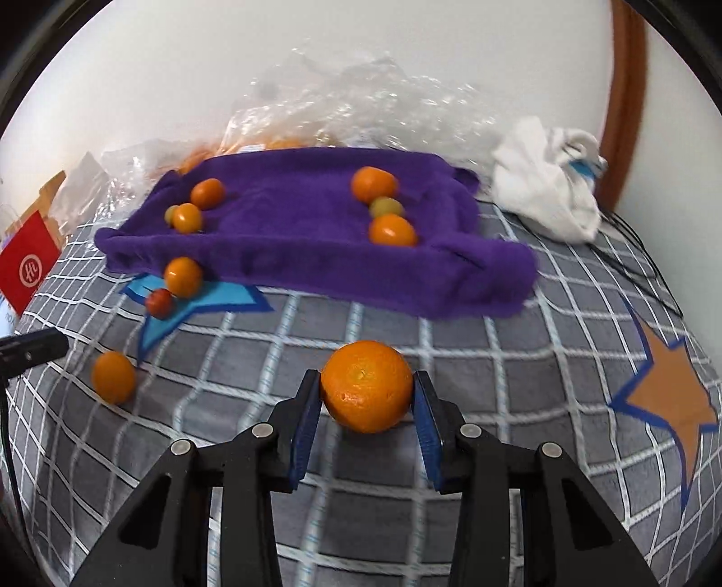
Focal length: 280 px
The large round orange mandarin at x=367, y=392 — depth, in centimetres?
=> 9.9 centimetres or so.
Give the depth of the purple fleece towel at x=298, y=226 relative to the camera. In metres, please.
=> Estimated at 0.234 metres.
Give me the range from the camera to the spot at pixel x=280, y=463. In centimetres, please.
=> It's 6.6 centimetres away.
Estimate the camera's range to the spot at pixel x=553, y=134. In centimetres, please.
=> It's 21.8 centimetres away.
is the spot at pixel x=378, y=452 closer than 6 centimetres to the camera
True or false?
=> false
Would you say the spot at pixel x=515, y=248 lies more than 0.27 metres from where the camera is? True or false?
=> false
